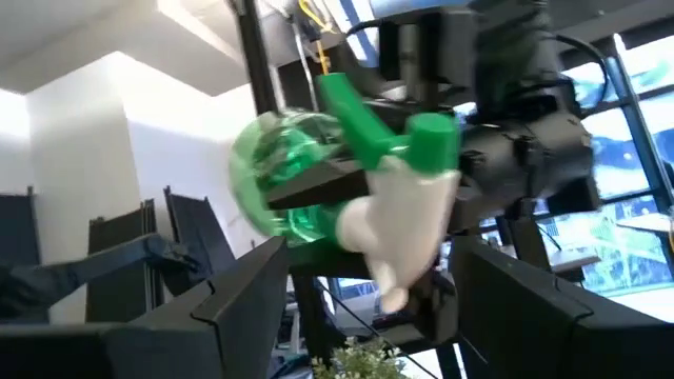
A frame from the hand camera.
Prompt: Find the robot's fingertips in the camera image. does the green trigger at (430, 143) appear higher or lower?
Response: higher

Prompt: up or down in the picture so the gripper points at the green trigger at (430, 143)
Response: up

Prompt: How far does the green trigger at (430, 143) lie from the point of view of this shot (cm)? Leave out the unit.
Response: 10.3

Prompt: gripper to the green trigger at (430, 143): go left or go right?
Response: right

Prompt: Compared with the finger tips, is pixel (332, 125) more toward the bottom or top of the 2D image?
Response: top

